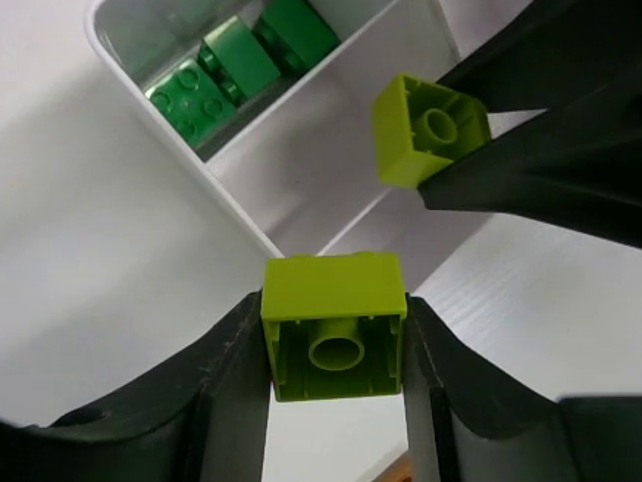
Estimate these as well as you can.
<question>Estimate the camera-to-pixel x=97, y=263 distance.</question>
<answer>0.276 m</answer>
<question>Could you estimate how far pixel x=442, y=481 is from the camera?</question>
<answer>0.069 m</answer>
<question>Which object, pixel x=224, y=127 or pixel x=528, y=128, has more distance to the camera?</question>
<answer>pixel x=224, y=127</answer>
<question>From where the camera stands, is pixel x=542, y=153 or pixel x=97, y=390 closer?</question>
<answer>pixel x=542, y=153</answer>
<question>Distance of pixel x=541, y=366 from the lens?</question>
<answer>0.343 m</answer>
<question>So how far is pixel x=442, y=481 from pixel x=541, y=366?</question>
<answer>0.303 m</answer>
